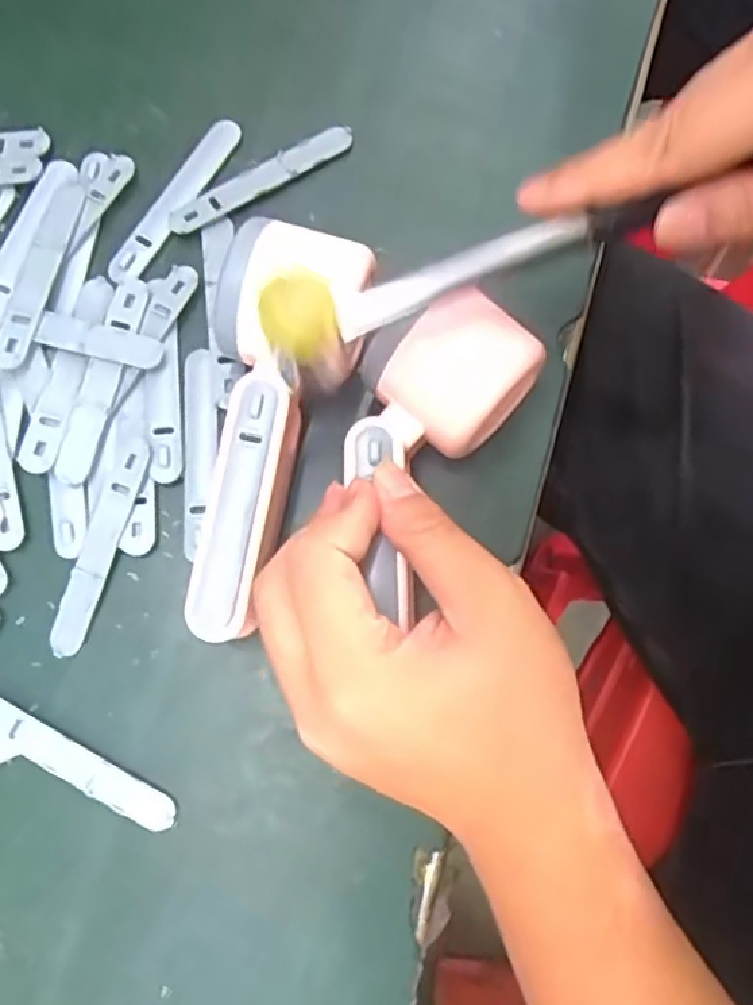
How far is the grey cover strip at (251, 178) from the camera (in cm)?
36.0
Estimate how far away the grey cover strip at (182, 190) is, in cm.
36.0
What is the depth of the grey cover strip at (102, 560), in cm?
32.6
